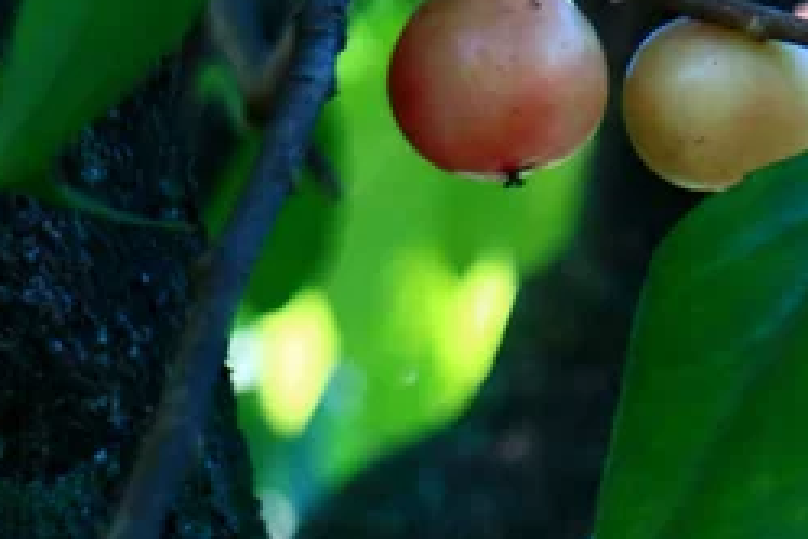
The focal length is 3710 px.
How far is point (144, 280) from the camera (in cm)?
22.8
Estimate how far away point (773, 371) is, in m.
0.205
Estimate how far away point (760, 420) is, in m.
0.203
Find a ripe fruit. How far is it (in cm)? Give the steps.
Location: (498, 79)
Opposite edges: (391, 89), (605, 69)
Apparent span = sqrt((605 - 391)^2 + (89 - 69)^2) = 215 px
Actual span: about 1.3 cm
Depth = focal length * actual span / apparent span = 3710 * 1.3 / 215 = 22.4 cm
